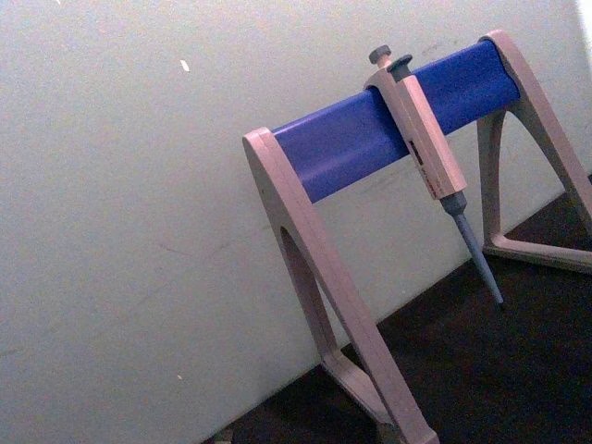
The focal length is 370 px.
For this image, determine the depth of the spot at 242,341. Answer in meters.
Around 0.425 meters
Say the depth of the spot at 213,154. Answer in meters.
Around 0.390 meters
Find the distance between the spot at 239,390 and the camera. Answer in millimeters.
Around 430 millimeters
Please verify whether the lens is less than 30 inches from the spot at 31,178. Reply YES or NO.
YES
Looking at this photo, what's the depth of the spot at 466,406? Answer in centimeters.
Around 31.6 centimeters
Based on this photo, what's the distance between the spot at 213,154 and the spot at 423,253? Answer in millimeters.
Around 311 millimeters
